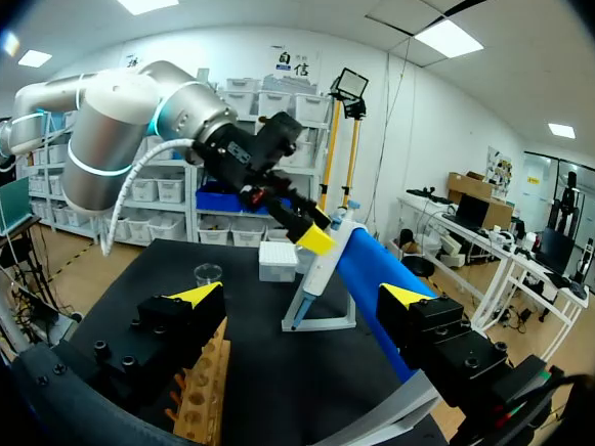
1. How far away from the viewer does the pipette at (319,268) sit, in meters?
approximately 0.292 meters
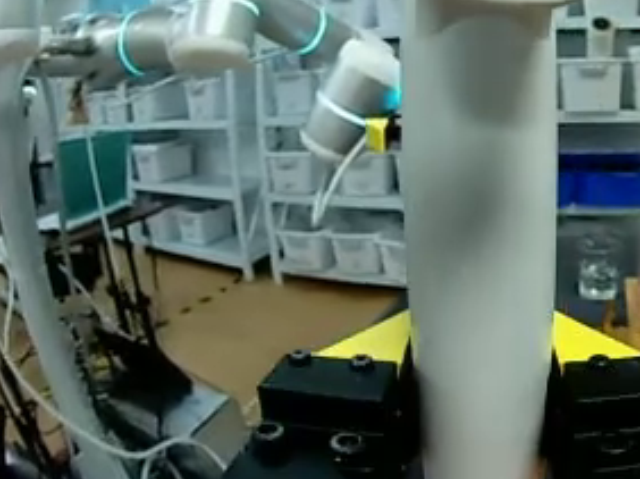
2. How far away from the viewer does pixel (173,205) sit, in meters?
approximately 3.398 meters
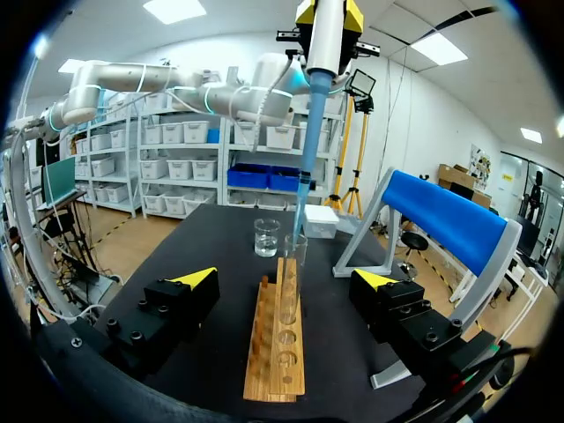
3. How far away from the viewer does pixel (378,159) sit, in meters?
approximately 2.324 meters
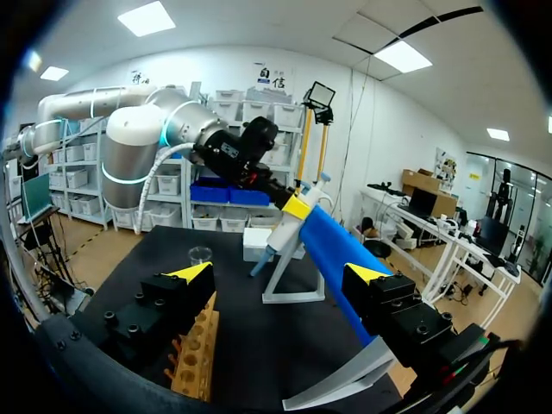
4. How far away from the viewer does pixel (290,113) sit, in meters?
approximately 1.703 meters
